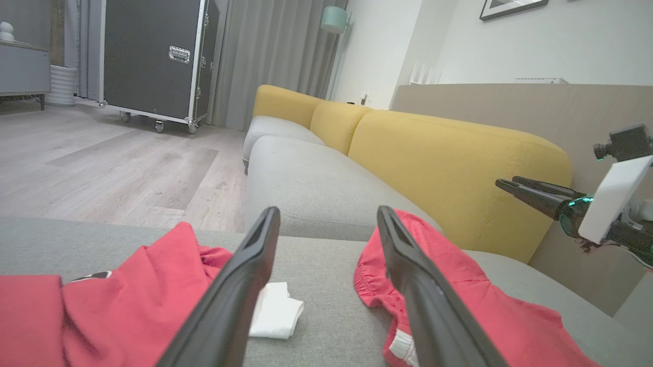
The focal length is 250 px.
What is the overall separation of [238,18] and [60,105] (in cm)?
203.2

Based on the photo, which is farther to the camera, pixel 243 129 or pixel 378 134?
pixel 243 129

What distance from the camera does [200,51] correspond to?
6.825ft

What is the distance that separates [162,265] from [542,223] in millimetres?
966

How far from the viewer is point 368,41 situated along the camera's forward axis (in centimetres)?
239.3

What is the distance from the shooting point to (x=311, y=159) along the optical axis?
1.041m

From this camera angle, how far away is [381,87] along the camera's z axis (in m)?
1.998

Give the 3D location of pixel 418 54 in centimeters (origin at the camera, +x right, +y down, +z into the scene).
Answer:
(65.5, -100.2, 175.3)

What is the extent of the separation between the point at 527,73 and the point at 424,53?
2.528ft

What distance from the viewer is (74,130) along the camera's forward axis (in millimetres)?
1668

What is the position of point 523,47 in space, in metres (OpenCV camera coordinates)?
(0.998, -0.747, 1.214)

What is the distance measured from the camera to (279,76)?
3.239 metres

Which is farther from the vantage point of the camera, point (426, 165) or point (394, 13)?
point (394, 13)

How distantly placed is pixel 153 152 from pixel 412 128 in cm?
166.4

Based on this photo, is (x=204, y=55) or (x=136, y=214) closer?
(x=136, y=214)

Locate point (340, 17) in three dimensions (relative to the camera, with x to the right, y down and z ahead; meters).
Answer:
(0.154, -1.952, 2.693)

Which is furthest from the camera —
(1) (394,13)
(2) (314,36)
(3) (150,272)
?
(2) (314,36)

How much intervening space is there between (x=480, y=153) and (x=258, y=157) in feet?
2.714

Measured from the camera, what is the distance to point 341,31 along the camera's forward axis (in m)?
2.837

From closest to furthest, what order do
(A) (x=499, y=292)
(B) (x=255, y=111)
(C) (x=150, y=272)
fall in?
(C) (x=150, y=272), (A) (x=499, y=292), (B) (x=255, y=111)

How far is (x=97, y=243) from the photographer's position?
0.285 meters

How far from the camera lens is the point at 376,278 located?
0.300 m

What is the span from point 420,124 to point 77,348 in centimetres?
114.8
